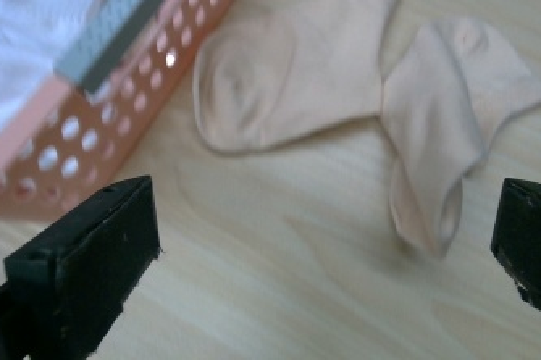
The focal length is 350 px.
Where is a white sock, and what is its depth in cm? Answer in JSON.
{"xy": [288, 81], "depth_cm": 21.0}
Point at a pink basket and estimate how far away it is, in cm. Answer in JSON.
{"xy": [55, 155], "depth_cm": 14.4}
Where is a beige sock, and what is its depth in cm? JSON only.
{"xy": [454, 75], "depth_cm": 17.9}
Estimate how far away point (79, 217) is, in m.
0.069
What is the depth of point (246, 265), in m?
0.182
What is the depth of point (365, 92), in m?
0.207
